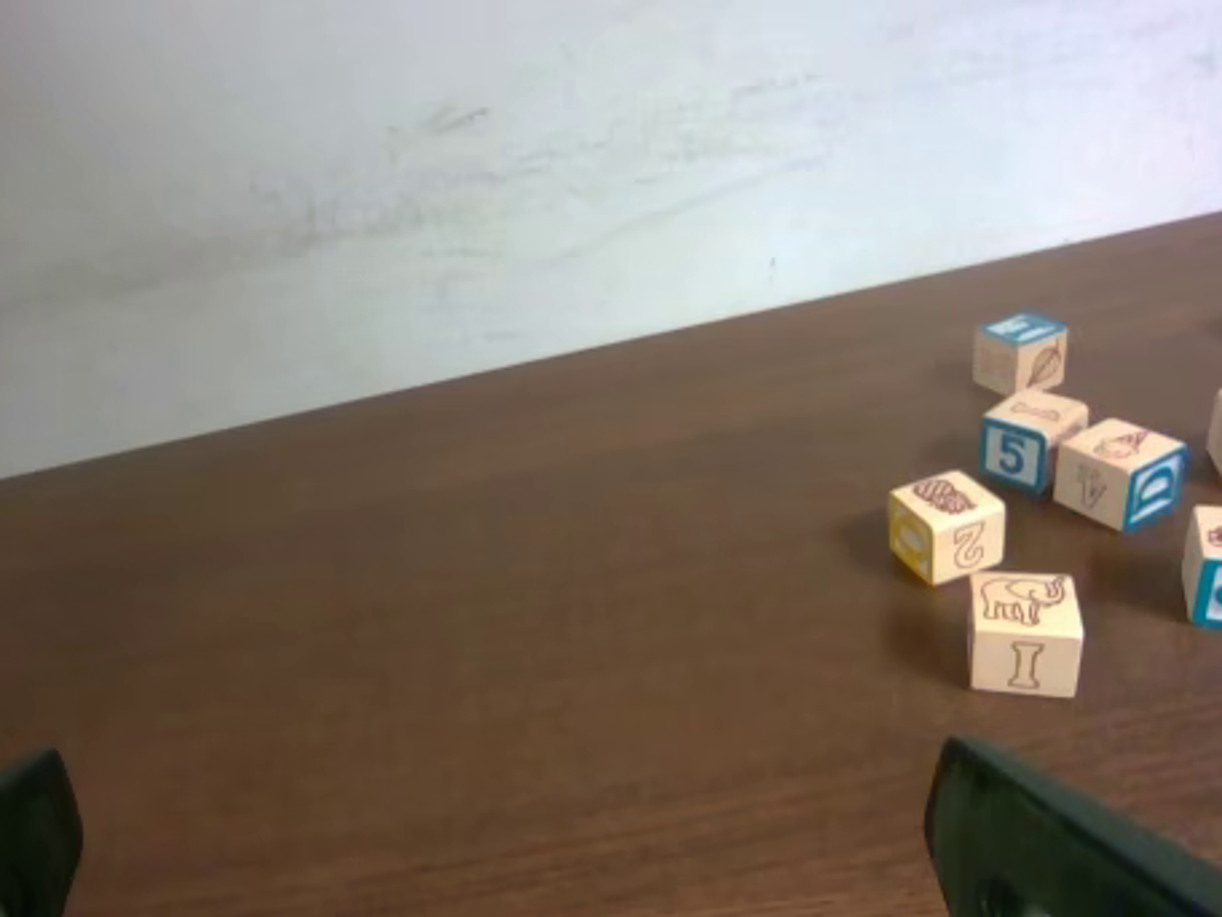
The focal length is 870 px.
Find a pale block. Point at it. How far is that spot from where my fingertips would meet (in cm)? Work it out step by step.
Where the fingertips would meet: at (499, 793), depth ≈ 9.5 cm
Pale block: at (944, 510), depth ≈ 33.1 cm
Ahead = object depth - fingertip depth = 33.1 - 9.5 = 23.6 cm
Right of the fingertips ≈ 16.7 cm
Down from the fingertips ≈ -2.4 cm
Straight-line distance = √(ahead² + right² + down²) = √(23.6² + 16.7² + (-2.4)²) = 29.0 cm
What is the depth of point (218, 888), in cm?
29.9
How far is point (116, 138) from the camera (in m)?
0.55
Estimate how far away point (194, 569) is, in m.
0.49
